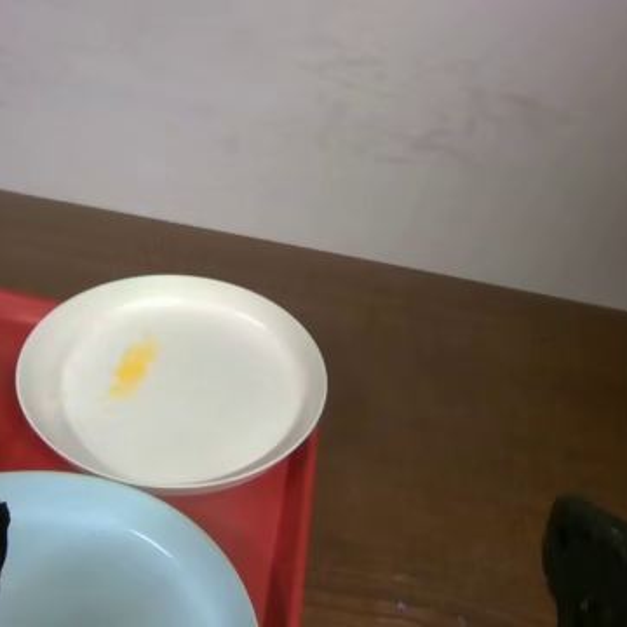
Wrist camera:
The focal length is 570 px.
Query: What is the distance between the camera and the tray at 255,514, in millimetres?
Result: ~296 mm
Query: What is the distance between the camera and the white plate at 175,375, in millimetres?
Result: ~369 mm
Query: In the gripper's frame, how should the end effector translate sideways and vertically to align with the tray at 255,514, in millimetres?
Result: 10 mm left and 149 mm down
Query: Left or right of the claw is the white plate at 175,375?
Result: left
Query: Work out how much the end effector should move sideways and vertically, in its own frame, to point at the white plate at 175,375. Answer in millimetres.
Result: 65 mm left and 120 mm down
